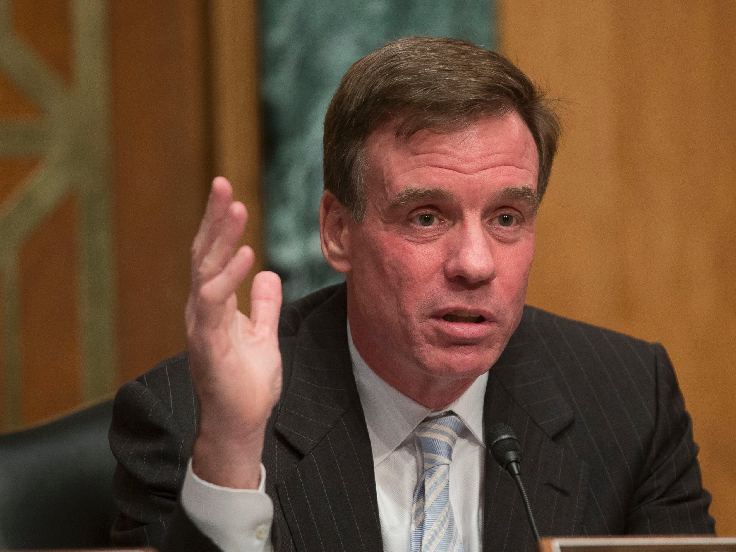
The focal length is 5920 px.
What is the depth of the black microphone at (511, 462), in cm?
421.5
